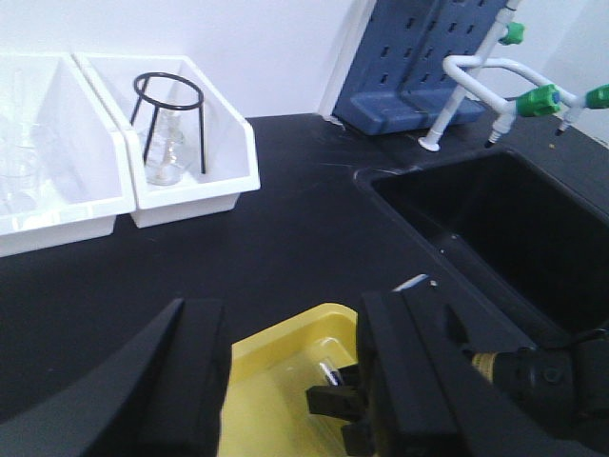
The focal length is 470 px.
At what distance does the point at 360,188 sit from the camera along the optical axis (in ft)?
2.535

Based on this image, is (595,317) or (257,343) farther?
(595,317)

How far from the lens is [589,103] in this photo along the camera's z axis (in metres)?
0.832

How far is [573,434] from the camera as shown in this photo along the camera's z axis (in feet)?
0.969

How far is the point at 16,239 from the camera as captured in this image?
1.510 feet

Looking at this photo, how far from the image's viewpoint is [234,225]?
0.615m

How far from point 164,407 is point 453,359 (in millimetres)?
53

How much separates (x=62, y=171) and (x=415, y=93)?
29.40 inches

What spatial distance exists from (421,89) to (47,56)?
2.494 feet

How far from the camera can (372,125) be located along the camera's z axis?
2.912 ft

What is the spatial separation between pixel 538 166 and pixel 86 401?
1.159m

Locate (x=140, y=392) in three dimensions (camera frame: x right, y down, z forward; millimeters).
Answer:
(-25, 30, 78)

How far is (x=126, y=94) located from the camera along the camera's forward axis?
2.076ft

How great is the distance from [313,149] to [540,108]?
0.353 meters

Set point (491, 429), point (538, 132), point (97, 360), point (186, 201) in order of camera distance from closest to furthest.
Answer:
1. point (491, 429)
2. point (97, 360)
3. point (186, 201)
4. point (538, 132)

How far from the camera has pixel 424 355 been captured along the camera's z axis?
3.54 inches

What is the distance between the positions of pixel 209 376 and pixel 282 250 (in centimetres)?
51.7

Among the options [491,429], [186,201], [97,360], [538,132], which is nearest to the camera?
[491,429]

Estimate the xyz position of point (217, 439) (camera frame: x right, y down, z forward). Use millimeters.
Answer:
(-16, 46, 95)

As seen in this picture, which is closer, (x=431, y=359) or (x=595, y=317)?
(x=431, y=359)

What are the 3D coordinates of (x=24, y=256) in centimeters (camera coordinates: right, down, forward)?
(-27.5, 4.9, 48.1)

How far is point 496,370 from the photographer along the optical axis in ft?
1.110

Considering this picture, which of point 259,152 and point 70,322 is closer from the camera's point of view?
point 70,322
